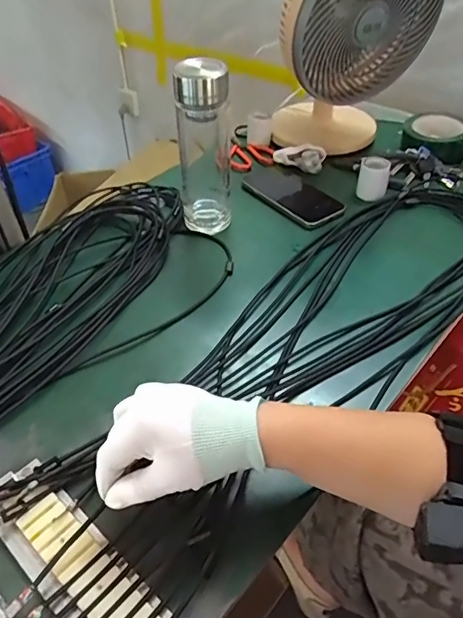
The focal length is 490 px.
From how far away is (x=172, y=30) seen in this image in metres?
1.518

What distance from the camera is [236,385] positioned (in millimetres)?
488

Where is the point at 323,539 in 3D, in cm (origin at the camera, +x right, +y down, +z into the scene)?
(10.5, 26.4, 55.9)

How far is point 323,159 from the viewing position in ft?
2.480

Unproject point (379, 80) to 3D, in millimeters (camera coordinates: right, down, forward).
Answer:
(221, -341, 741)

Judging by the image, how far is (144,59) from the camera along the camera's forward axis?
1.571 metres

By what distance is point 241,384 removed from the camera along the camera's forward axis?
19.18 inches

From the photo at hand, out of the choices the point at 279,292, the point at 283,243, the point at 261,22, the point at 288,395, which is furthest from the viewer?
the point at 261,22

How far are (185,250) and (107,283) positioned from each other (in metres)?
0.115

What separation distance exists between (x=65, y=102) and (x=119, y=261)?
1693mm

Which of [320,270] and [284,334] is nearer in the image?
[284,334]

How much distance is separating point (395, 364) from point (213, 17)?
1.270m

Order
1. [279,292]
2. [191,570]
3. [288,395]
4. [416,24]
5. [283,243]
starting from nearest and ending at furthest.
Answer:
[191,570]
[288,395]
[279,292]
[283,243]
[416,24]

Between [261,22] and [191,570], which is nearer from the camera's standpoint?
[191,570]

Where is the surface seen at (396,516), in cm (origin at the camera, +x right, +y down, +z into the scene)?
(12.1, 15.3, 36.0)

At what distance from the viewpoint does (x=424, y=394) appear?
28.94 inches

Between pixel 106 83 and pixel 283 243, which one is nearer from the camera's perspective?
pixel 283 243

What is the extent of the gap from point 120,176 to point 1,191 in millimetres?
764

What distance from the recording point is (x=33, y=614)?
32.8 cm

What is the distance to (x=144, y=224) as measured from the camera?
0.677 meters

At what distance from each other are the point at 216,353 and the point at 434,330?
23.1cm

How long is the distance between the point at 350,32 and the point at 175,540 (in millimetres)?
675

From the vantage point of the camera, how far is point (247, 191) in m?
0.739
